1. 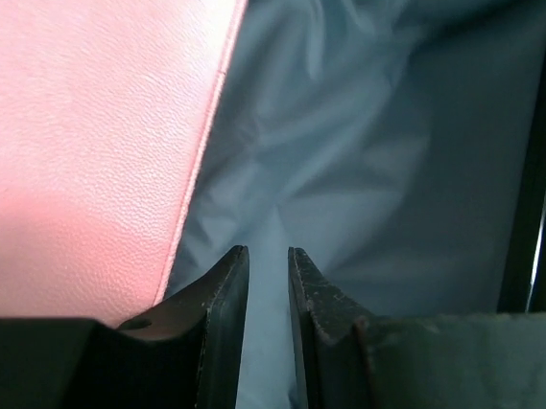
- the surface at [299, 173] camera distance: 25.1 centimeters
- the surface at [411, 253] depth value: 22.6 centimeters
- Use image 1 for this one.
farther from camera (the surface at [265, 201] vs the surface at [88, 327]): the surface at [265, 201]
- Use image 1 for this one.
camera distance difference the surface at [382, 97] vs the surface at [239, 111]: 4.5 centimeters
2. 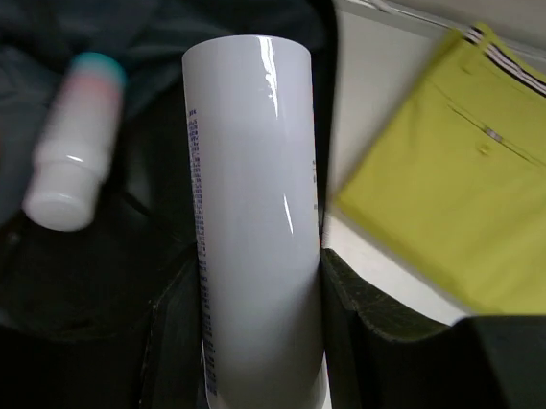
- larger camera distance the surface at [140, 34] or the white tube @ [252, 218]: the surface at [140, 34]
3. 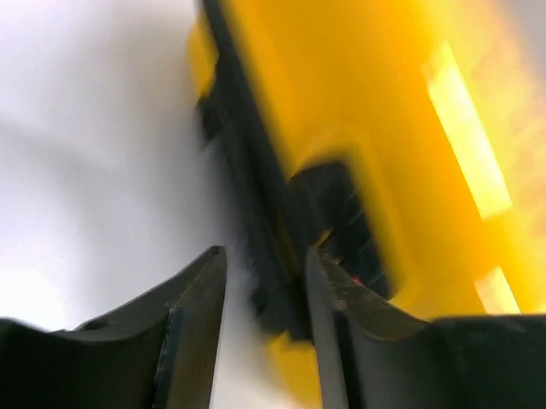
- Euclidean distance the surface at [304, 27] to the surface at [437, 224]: 11.9 centimeters
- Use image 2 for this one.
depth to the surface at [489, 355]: 3.4 centimeters
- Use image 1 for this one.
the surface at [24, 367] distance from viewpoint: 3.1 centimeters
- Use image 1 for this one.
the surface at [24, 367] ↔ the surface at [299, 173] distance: 22.6 centimeters
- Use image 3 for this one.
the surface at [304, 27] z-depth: 19.2 centimeters
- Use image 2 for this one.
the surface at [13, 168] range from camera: 29.4 centimeters
